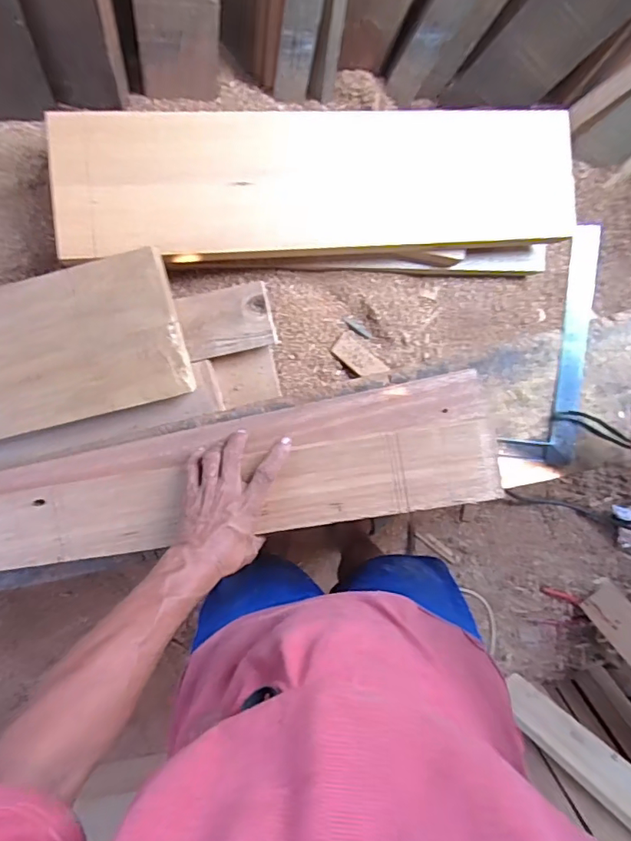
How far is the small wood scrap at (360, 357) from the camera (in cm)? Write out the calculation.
Endpoints: (343, 332), (387, 375)
Real size ~ 10.3 cm
Size in pixels = sqrt((387 - 343)**2 + (375 - 332)**2) = 62 px
Focal length ~ 510 px
Depth = focal length * real size / size in pixels = 510 * 10.3 / 62 = 84.7 cm
